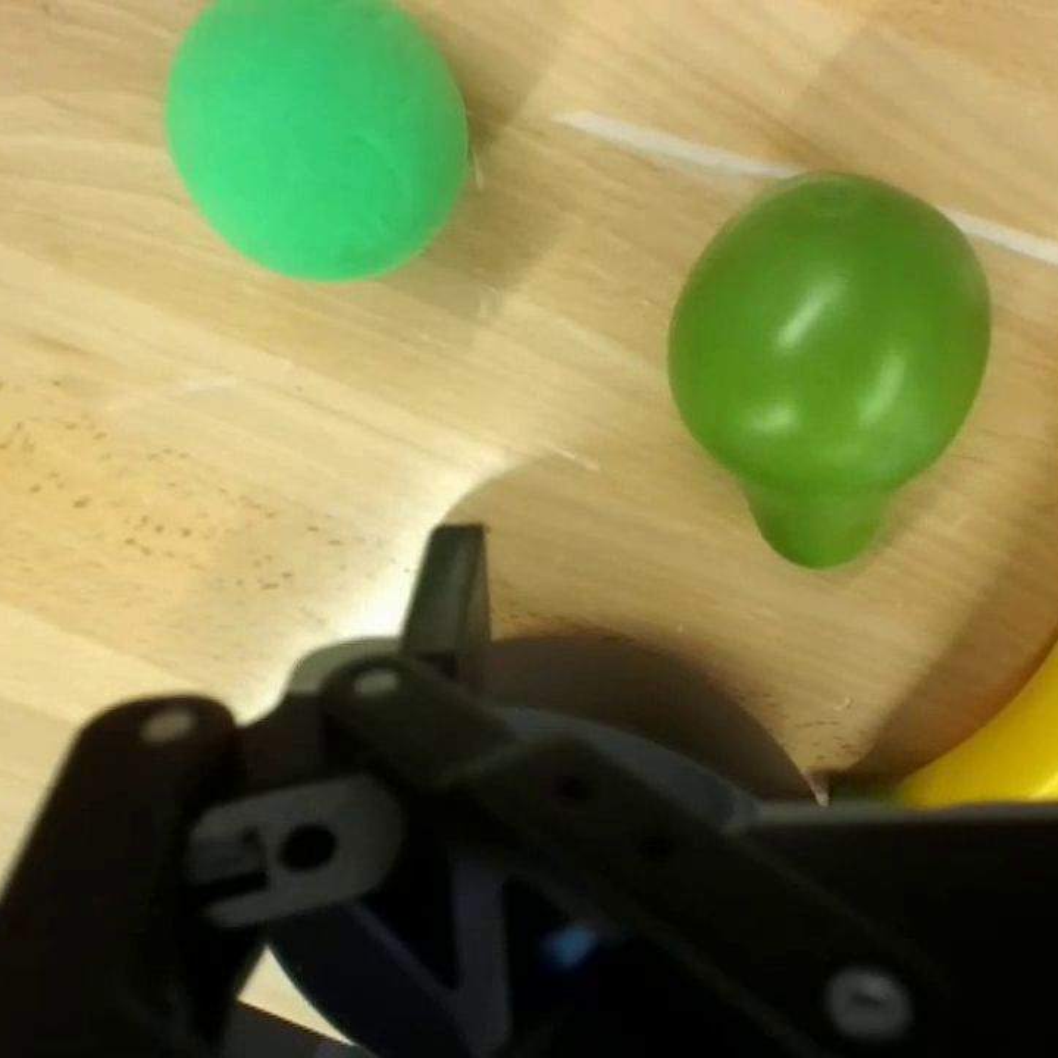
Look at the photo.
Exceeds 9 centimetres in width: the pear? Return JSON.
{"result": false}
I want to know how far the green ball near x=322, y=140 is from the bench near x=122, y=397. Measure in cm. Roughly is fine. Return JSON.
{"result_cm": 14}
What's the distance from my viewpoint to the bench, in cm? Roughly is fine. Return JSON.
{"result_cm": 31}
Camera distance of the pear, in cm? Roughly is fine. Return JSON.
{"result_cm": 20}
